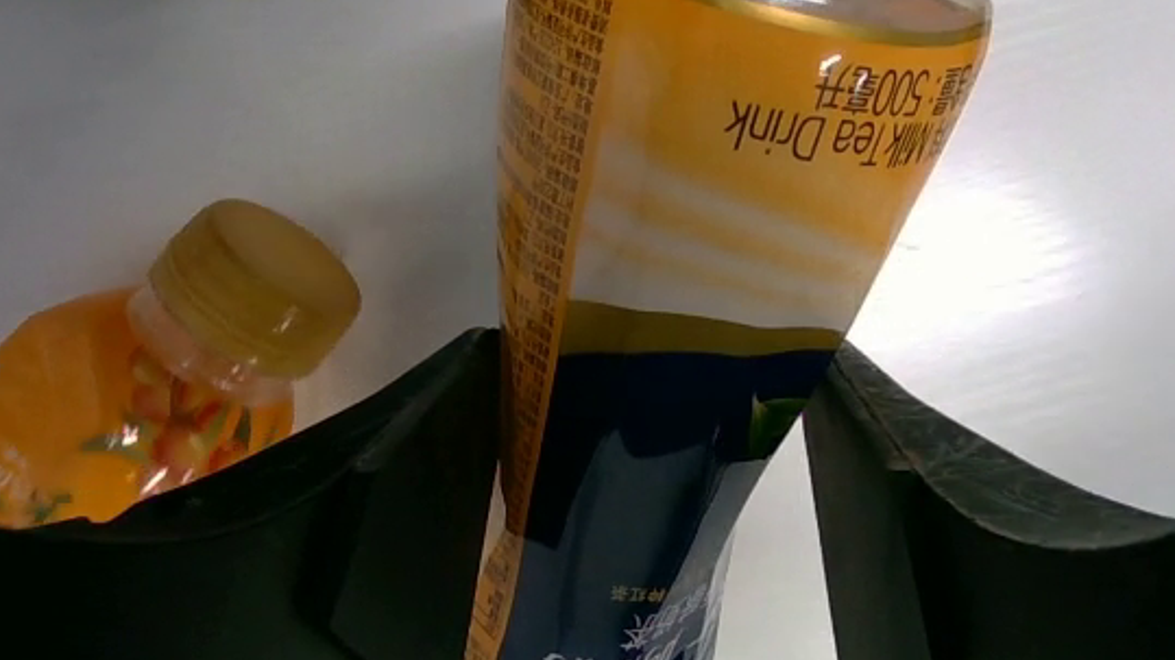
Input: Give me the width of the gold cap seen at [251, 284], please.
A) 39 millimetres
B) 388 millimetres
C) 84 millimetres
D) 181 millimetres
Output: A) 39 millimetres
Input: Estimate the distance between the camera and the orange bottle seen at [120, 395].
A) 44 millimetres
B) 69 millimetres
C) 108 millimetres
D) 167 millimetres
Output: D) 167 millimetres
